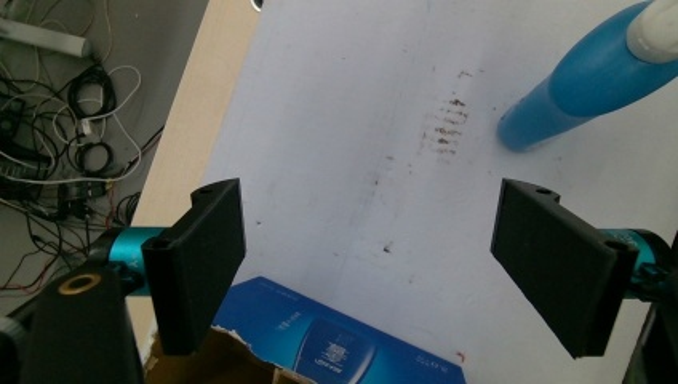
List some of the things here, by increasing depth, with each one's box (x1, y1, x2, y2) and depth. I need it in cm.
1. blue plastic bottle: [497, 2, 678, 150], 21.2 cm
2. blue cardboard box: [214, 277, 465, 384], 30.7 cm
3. white power strip: [0, 19, 91, 58], 123.2 cm
4. black cable: [114, 192, 141, 227], 123.4 cm
5. black cable: [74, 142, 114, 178], 126.2 cm
6. black cable: [67, 64, 117, 118], 127.4 cm

